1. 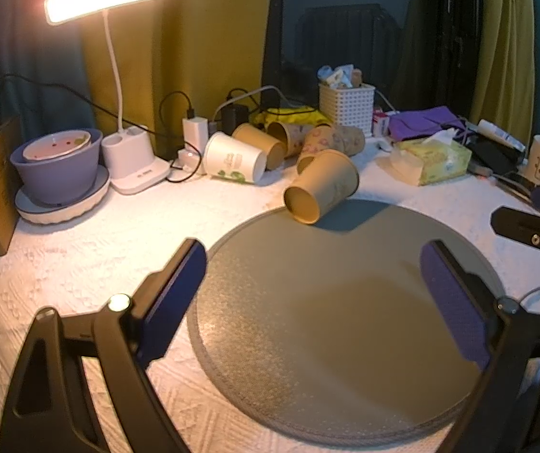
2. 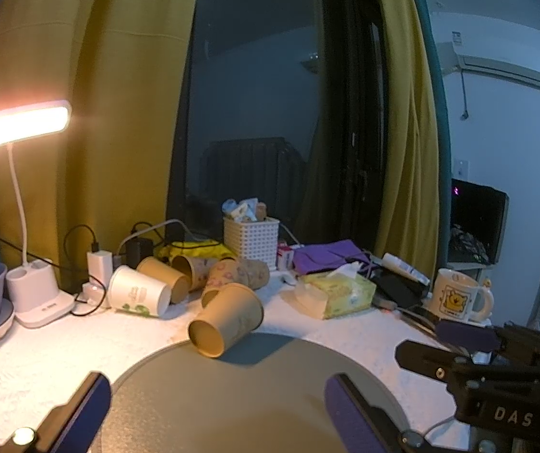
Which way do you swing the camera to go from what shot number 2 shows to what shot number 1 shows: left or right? left
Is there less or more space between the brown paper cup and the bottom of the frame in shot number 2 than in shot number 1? less
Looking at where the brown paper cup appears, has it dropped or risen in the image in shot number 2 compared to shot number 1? dropped
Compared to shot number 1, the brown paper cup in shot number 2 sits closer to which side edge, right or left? left
